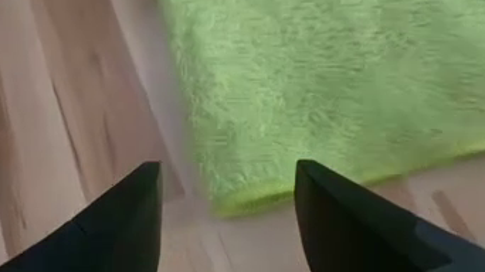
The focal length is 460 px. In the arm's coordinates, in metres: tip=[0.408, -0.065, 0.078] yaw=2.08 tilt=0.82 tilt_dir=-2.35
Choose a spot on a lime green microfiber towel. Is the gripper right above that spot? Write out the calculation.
Lime green microfiber towel: at (382, 57)
Spot straight below the gripper: (276, 231)
Offset right in the image ≈ 0.051 m
Offset up in the image ≈ 0.071 m
Image right, in the arm's axes = (cos(yaw), sin(yaw)) = (cos(2.08), sin(2.08)) = (-0.487, 0.873)
Image up, in the arm's axes = (-sin(yaw), cos(yaw)) = (-0.873, -0.487)
Move = offset right × image right + offset up × image up = 0.051 × (-0.487, 0.873) + 0.071 × (-0.873, -0.487) = (-0.087, 0.010) m
New position = tip + move = (0.408, -0.065) + (-0.087, 0.010) = (0.321, -0.055) m
Length of the move = √((-0.087)² + 0.010²) = 0.088 m
Lined up (within 0.02 m)? 0.088 ≥ 0.02, so no
